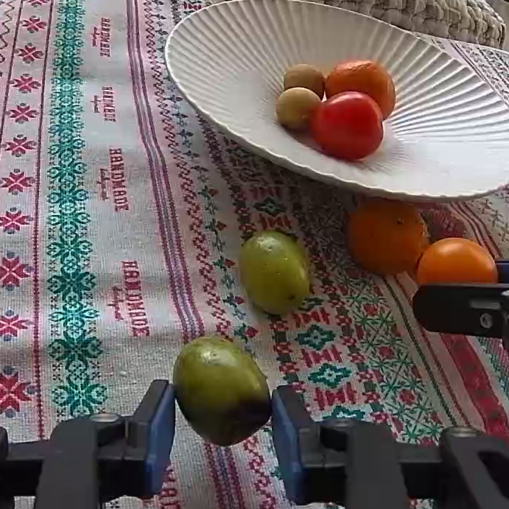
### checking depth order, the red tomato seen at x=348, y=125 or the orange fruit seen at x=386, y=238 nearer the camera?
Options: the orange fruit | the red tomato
the orange fruit

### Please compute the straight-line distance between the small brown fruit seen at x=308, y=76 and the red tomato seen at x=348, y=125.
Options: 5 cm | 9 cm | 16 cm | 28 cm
5 cm

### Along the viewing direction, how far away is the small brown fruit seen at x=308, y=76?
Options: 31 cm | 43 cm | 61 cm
31 cm

